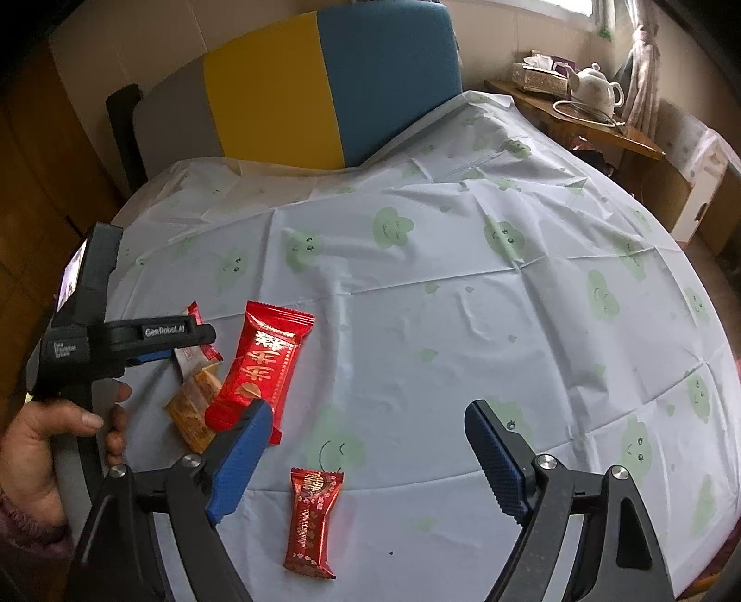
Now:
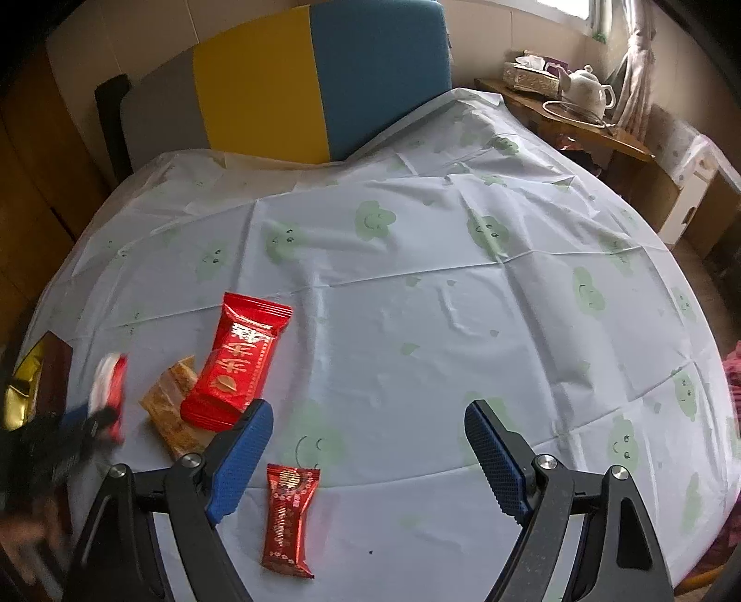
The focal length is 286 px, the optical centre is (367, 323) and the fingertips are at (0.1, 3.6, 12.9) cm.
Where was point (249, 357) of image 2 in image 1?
[273, 365]
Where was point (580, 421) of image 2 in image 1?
[595, 424]
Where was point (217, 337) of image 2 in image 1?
[241, 345]
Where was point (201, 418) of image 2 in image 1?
[225, 424]
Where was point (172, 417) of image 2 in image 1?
[197, 423]
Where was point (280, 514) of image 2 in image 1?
[304, 516]
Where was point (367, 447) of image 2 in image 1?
[388, 451]
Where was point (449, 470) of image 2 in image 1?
[466, 473]
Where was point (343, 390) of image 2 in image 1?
[365, 396]
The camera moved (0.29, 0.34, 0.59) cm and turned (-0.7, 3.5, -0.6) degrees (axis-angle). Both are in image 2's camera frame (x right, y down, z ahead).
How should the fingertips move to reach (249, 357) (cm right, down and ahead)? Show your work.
Same point in image 1: (273, 365)
Lens distortion: small
Corrected for the turn = (273, 365) rotated by (0.7, -3.5, 0.6) degrees = (253, 361)
Disparity in x = 253 - 249 = 4 px, too small to triangulate
Depth by eye ~ 20.3 cm
Right of the camera ~ -9.0 cm
Down from the camera ~ 2.7 cm
Offset = (right, down, depth) - fingertips = (-9.0, 2.7, 20.3) - (0.1, 3.6, 12.9) = (-9.1, -0.9, 7.4) cm
Would closing now pinch that exact spot? no
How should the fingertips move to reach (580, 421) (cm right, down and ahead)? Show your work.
Same point in image 1: (595, 424)
Lens distortion: too large to triangulate
Depth by eye ~ 16.3 cm
Right of the camera ~ 16.3 cm
Down from the camera ~ 7.5 cm
Offset = (right, down, depth) - fingertips = (16.3, 7.5, 16.3) - (0.1, 3.6, 12.9) = (16.2, 3.9, 3.4) cm
Would closing now pinch that exact spot? no
